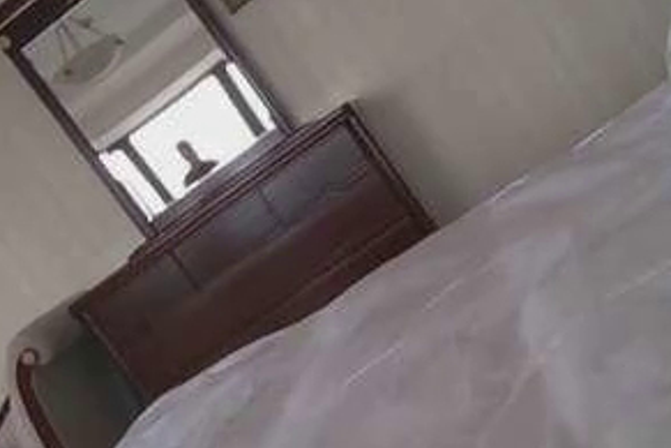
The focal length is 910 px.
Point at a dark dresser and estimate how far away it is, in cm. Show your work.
Pixel: (317, 211)
Opposite edges: (111, 350), (388, 161)
Size in pixels = √((388 - 111)² + (350 - 161)²) = 335 px
Real size ≈ 111.8 cm
Depth = focal length · real size / size in pixels = 910 · 111.8 / 335 = 303.7 cm
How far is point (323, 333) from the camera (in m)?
1.235
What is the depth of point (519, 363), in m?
0.680
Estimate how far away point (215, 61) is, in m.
3.271
